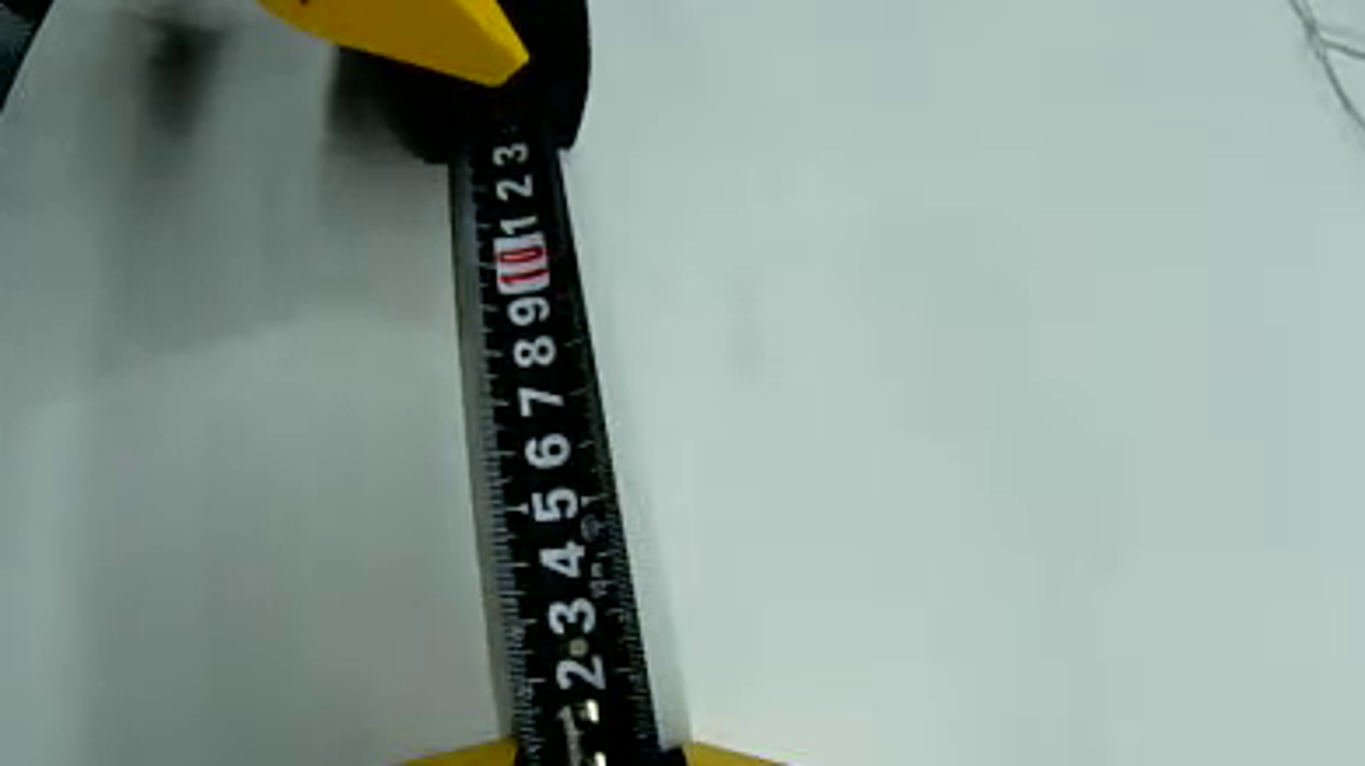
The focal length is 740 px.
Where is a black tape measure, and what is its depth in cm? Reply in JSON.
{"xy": [558, 561], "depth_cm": 11.6}
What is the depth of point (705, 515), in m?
0.136
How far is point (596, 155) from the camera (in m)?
0.163
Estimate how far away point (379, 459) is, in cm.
14.0
